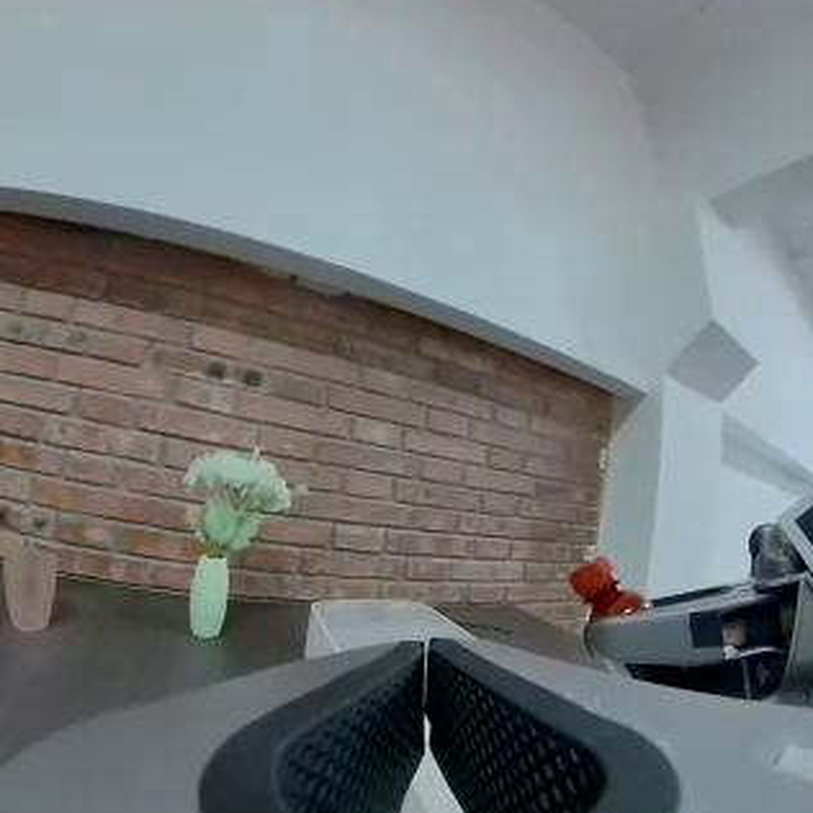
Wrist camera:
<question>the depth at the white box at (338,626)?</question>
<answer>0.492 m.</answer>
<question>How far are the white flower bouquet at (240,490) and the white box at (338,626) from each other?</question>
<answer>0.249 m.</answer>
